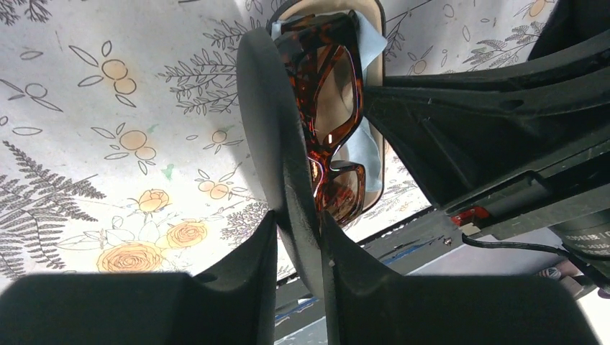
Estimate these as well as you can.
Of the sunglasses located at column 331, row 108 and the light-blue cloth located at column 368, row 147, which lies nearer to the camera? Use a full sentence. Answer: Measured from the camera, the closer of the sunglasses located at column 331, row 108 and the light-blue cloth located at column 368, row 147 is the sunglasses.
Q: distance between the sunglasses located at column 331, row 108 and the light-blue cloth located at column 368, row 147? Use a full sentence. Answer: The sunglasses located at column 331, row 108 and the light-blue cloth located at column 368, row 147 sit about 41 millimeters from each other.
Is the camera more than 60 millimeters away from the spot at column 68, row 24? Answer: Yes.
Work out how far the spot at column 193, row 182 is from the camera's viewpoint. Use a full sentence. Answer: The spot at column 193, row 182 has a depth from the camera of 188 millimeters.
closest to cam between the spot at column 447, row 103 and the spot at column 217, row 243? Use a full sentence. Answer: Of the spot at column 447, row 103 and the spot at column 217, row 243, nearest the camera position is the spot at column 447, row 103.
